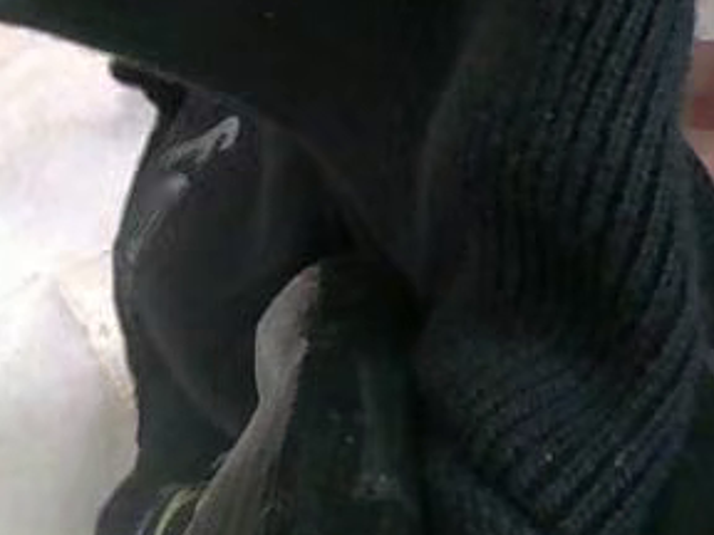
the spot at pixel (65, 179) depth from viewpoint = 80.9 cm.
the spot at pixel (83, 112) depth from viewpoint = 83.2 cm.
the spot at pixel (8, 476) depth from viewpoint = 72.6 cm.
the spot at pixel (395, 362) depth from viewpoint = 6.8 cm.
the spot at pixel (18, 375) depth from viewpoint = 75.0 cm.
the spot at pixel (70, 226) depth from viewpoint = 79.7 cm.
